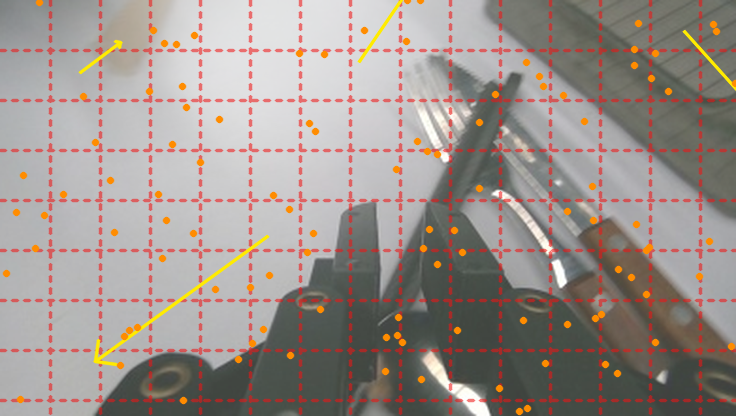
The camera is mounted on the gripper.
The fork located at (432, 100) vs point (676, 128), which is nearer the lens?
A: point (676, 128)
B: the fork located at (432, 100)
A: point (676, 128)
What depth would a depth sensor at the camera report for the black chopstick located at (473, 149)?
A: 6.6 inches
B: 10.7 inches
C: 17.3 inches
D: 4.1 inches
A: 6.6 inches
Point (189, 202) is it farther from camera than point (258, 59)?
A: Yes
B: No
B: No
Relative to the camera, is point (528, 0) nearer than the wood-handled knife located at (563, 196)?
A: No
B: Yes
A: No
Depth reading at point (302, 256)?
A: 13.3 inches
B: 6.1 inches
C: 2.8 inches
B: 6.1 inches
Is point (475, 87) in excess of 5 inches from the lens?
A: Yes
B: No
A: Yes
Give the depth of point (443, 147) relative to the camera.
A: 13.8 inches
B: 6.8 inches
B: 6.8 inches
